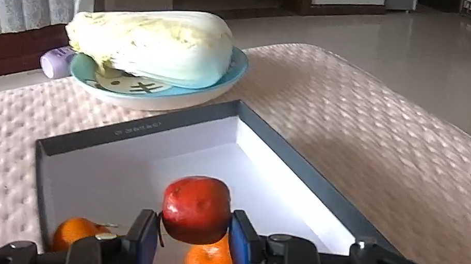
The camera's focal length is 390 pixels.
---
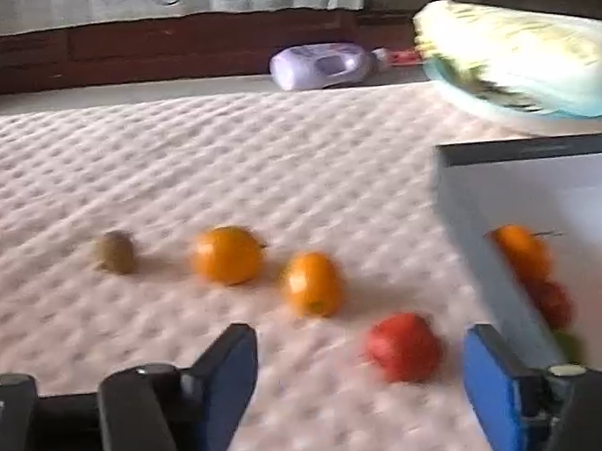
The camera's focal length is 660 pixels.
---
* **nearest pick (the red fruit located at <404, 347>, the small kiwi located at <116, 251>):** The red fruit.
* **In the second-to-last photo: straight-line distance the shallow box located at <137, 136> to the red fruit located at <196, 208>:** 170 millimetres.
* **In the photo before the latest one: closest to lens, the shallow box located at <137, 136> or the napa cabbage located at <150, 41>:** The shallow box.
